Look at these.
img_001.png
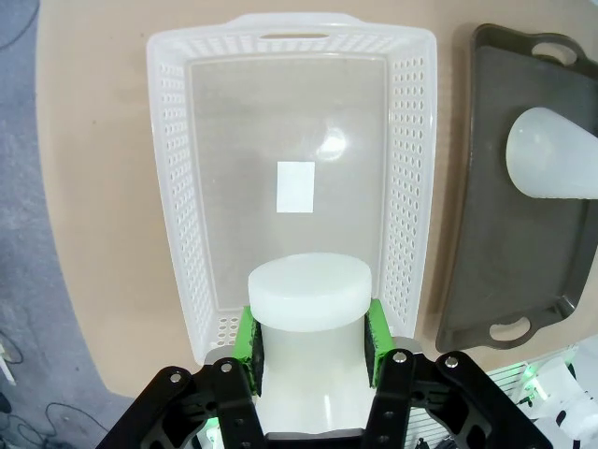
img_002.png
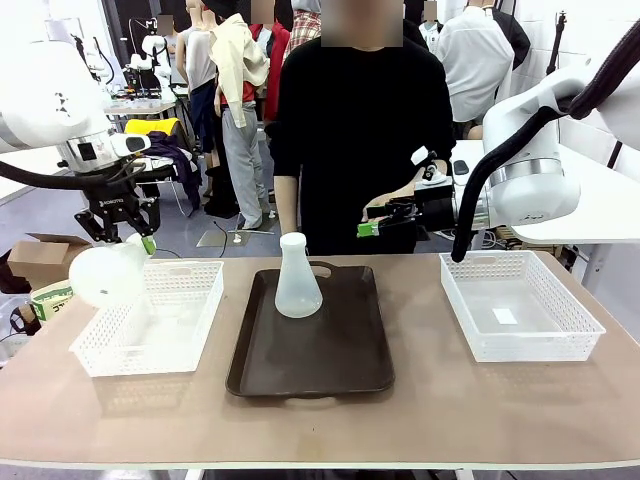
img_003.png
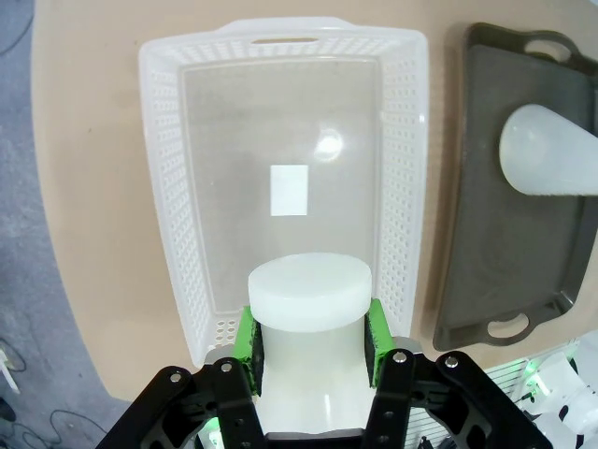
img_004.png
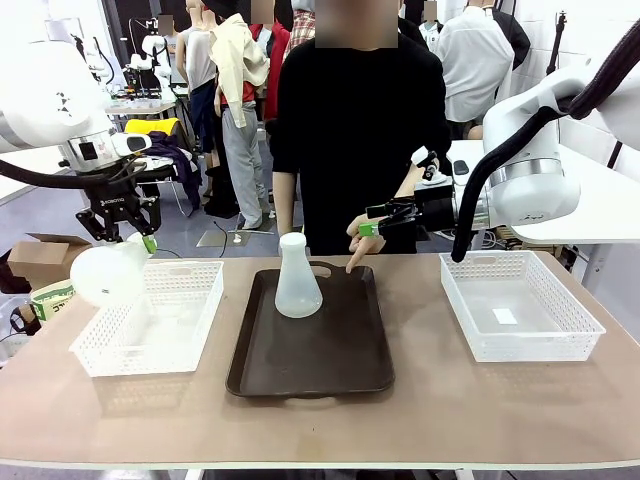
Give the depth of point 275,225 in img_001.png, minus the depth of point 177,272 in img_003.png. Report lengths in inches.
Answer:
2.6
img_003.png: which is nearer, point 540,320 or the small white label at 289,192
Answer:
small white label at 289,192
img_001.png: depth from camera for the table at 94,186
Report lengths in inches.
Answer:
11.7
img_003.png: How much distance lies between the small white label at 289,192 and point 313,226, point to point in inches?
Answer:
1.7
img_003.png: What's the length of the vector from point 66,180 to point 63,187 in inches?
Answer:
0.4
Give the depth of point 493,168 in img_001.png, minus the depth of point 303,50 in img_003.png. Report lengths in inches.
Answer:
2.8
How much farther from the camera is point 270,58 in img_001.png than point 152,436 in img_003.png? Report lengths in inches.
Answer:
7.8
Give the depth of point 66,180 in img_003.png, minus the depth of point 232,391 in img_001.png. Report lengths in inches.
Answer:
7.7
